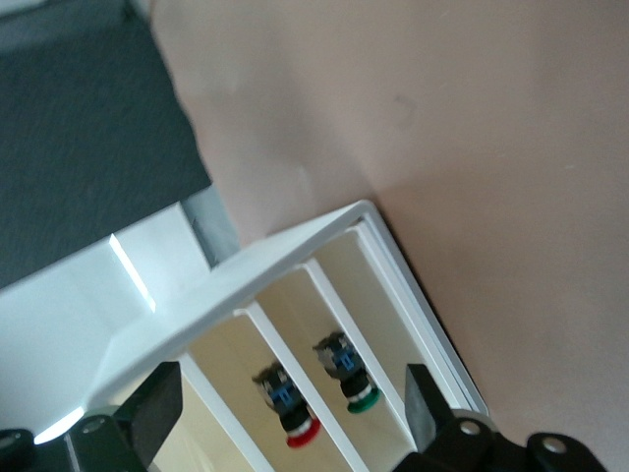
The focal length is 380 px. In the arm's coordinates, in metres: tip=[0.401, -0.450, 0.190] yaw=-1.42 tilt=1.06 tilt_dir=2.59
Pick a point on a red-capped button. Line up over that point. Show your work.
Red-capped button: at (290, 410)
Going straight down, the gripper lands at: (524, 187)
Error right in the picture ~ -0.060 m
Error up in the picture ~ -0.218 m
Picture right, in the arm's axes = (cos(yaw), sin(yaw)) = (cos(-1.42), sin(-1.42)) = (0.150, -0.989)
Picture up, in the arm's axes = (-sin(yaw), cos(yaw)) = (0.989, 0.150)
Move = error right * picture right + error up * picture up = -0.060 * (0.150, -0.989) + (-0.218) * (0.989, 0.150) = (-0.225, 0.027) m
Goal = tip + move = (0.401, -0.450) + (-0.225, 0.027) = (0.176, -0.423) m
Length of the move = sqrt((-0.225)**2 + 0.027**2) = 0.227 m
Lined up before moving (within 0.02 m)? 0.227 >= 0.02, so no
